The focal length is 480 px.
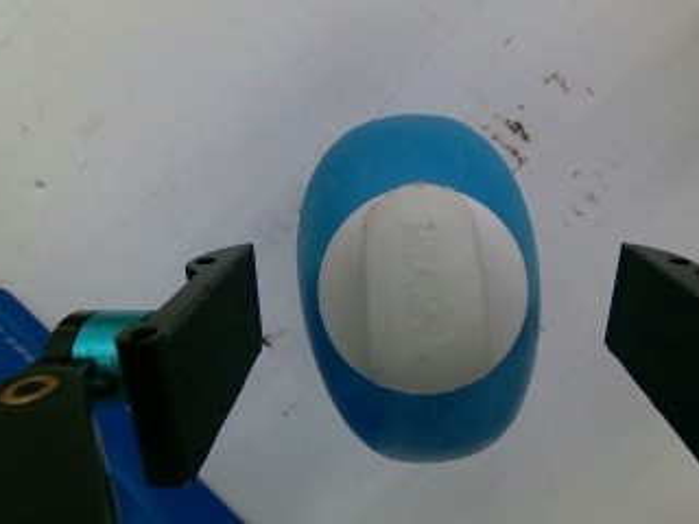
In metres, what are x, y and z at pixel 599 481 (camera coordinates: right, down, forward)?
(0.142, 0.125, 0.255)

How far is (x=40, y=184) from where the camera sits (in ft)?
0.928

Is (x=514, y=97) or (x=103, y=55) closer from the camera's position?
(x=514, y=97)

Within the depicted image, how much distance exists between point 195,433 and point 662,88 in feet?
0.916

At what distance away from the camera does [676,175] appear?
241 mm

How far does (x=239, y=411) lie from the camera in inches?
10.90

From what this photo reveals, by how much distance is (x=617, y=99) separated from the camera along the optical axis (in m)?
0.243

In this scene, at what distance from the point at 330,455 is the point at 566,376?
141 millimetres

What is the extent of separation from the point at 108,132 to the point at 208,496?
213 millimetres

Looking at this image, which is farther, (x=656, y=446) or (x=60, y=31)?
(x=60, y=31)

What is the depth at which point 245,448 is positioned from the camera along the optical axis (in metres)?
0.278

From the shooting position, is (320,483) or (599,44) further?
(320,483)

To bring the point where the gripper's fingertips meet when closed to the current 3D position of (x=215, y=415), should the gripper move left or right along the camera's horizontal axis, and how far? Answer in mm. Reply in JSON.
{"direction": "left", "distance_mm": 44}

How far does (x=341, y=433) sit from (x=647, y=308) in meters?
0.210

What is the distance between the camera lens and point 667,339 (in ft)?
0.277

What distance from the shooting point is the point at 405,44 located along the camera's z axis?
10.05 inches

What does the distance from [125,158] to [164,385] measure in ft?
0.777

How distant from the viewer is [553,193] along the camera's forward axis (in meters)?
0.250

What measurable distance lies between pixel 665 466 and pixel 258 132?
29.5cm

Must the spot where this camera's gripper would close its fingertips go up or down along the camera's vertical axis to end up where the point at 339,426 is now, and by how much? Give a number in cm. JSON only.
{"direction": "down", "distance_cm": 8.6}

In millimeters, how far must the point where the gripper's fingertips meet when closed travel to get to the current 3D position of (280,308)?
171

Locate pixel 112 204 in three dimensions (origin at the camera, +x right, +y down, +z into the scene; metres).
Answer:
(-0.132, -0.033, 0.279)

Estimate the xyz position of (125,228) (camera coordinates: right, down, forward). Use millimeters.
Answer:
(-125, -19, 279)

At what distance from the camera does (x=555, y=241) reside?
0.251 meters

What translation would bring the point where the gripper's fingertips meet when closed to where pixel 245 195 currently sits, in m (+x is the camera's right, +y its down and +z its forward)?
(-0.077, -0.045, 0.158)
